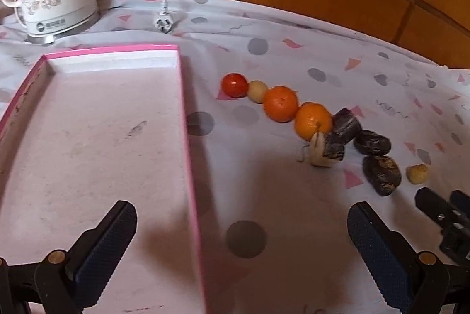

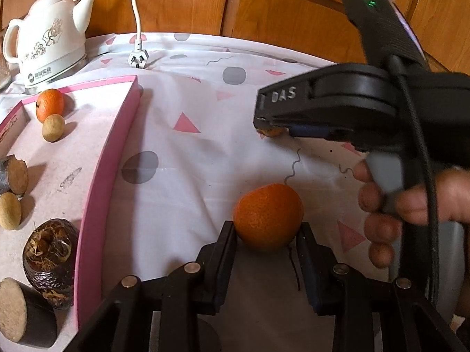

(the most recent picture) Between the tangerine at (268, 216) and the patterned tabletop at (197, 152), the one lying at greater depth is the patterned tabletop.
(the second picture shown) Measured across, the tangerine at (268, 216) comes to 3.9 cm.
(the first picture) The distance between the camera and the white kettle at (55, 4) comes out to 28.8 cm.
